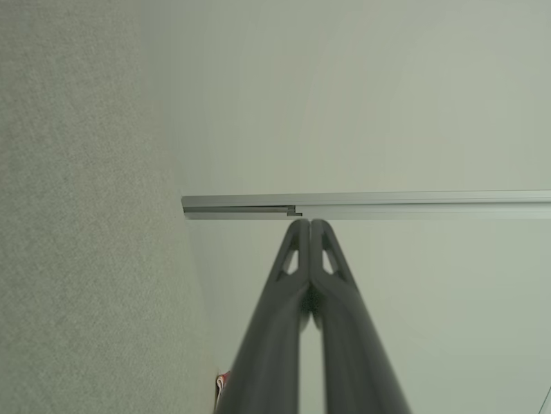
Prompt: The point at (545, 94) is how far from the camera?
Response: about 583 millimetres

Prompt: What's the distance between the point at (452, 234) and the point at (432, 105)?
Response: about 294 millimetres

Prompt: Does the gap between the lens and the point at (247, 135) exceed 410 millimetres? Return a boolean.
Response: true

